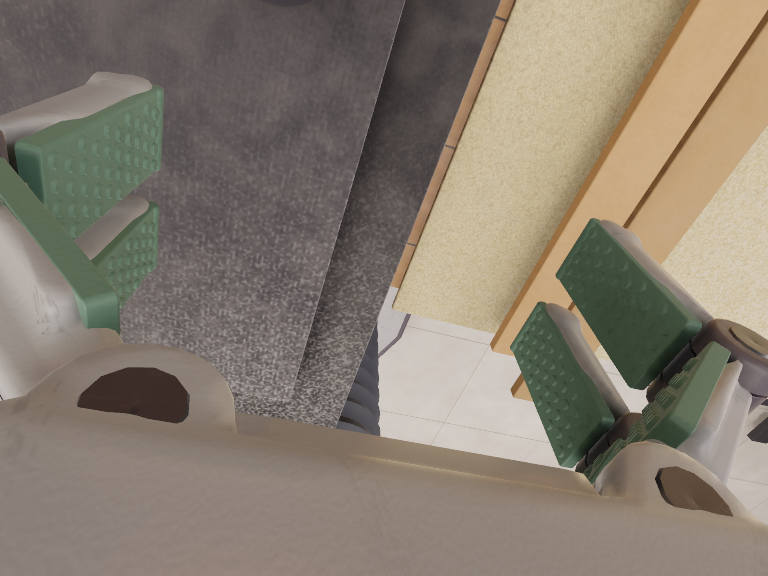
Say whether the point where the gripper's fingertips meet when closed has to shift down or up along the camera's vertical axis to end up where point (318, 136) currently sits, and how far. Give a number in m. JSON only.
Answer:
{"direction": "up", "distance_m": 0.101}

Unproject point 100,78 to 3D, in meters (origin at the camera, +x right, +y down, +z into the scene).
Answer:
(-0.059, -0.043, 0.094)

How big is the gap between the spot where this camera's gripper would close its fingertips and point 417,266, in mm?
460

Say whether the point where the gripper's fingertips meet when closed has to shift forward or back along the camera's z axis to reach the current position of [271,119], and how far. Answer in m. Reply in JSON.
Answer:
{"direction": "forward", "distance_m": 0.207}

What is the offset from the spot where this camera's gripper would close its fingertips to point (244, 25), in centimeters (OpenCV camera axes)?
(-8.8, -16.1, 17.2)

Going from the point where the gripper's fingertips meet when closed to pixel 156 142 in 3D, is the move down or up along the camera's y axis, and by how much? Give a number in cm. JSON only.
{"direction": "up", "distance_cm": 2.1}

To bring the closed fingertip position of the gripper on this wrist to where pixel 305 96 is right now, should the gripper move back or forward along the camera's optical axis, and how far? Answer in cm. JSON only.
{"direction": "forward", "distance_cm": 19.8}

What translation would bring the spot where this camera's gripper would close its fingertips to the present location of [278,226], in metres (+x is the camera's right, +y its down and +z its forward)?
(-0.085, -0.039, 0.256)

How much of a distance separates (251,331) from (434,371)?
135.6 cm

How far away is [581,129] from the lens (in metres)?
0.493

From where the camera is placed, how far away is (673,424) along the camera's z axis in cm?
6.2

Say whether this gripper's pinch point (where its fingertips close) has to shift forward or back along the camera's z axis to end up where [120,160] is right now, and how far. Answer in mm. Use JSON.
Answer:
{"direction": "back", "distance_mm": 38}

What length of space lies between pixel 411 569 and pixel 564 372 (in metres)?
0.102

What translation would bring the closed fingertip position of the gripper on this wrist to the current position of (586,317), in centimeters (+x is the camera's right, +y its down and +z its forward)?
(5.7, 2.1, -1.0)

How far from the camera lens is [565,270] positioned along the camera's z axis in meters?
0.131

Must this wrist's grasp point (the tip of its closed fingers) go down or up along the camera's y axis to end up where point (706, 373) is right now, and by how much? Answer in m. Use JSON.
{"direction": "down", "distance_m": 0.027}

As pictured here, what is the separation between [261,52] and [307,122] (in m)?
0.054

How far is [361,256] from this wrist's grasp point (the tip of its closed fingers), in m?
0.321

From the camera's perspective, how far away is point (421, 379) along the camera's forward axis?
1.757 metres

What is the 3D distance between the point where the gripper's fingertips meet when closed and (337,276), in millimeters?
336
